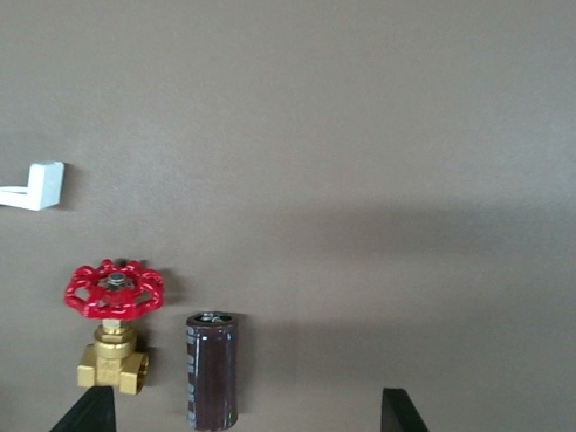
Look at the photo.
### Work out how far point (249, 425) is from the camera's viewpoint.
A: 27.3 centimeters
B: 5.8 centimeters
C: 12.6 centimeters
A

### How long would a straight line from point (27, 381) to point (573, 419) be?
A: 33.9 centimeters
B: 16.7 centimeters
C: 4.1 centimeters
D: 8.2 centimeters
A

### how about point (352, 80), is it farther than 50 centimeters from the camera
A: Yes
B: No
B

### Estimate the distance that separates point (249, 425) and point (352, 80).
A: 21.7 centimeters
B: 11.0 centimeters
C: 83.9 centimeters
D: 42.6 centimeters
A

